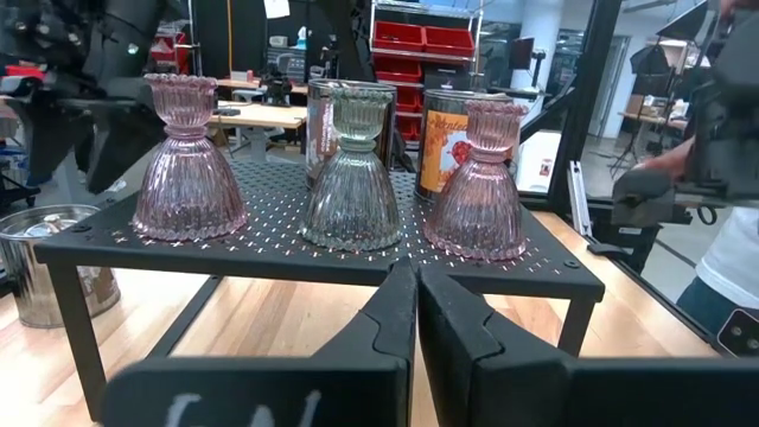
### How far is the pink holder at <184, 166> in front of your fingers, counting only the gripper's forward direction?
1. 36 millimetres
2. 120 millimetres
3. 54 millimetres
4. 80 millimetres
2. 120 millimetres

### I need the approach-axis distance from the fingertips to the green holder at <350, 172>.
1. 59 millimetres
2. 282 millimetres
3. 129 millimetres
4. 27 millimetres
3. 129 millimetres

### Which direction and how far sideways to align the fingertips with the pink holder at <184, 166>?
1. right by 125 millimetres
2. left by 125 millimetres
2. left by 125 millimetres

